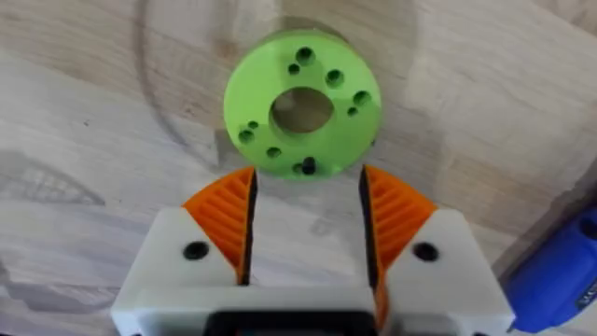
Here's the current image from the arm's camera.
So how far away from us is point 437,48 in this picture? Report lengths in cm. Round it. Depth: 19 cm.
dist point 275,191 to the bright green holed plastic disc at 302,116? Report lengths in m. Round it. Roughly 0.06 m in a straight line.
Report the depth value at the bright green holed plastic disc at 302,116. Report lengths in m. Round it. I'd say 0.21 m.
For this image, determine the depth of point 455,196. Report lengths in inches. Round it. It's 10 in away.
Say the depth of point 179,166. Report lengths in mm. 234 mm.
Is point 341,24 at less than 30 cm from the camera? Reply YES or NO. YES
